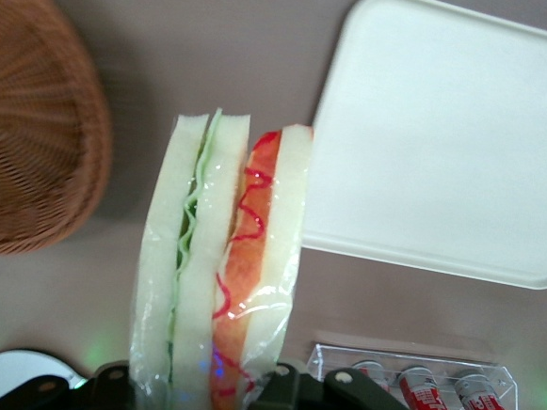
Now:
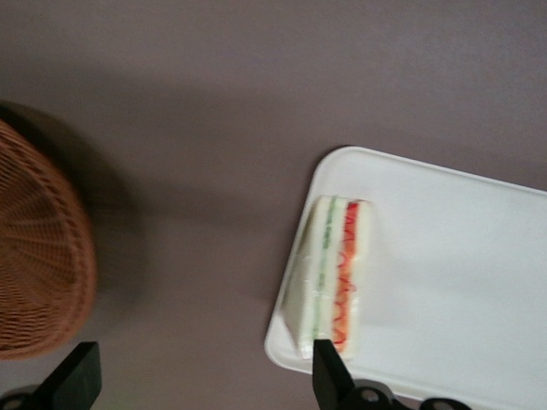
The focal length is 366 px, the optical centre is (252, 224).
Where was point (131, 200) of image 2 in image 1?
[139, 65]
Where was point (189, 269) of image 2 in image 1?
hidden
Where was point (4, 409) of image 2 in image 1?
on the gripper
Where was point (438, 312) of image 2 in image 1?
[450, 180]
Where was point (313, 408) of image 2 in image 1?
[323, 288]
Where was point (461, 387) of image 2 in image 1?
[462, 255]
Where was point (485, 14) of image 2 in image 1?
out of view
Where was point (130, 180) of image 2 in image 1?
[138, 39]
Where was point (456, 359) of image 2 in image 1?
[461, 228]
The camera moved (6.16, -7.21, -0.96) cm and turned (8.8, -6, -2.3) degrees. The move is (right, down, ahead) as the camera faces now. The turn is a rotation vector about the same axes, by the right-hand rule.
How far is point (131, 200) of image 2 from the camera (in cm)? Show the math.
Same point in image 1: (139, 65)
Lens distortion: small
Without the rotation = (139, 65) rotated by (-8.8, 6, 2.3) degrees = (189, 128)
Parallax in y = 128 - 200 = -72 px
Pixels from centre = 128 - 224 = -96 px
Depth = (focal length * move down - pixels from centre * move ahead) / parallax = (366 * (-7.21) - (-96) * (-0.96)) / (-72) = (-2638.86 - 92.16) / (-72) = -2731.02 / (-72) = 37.9 cm
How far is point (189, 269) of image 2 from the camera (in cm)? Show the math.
Same point in image 1: hidden, so can't triangulate
Depth ~ 40.1 cm
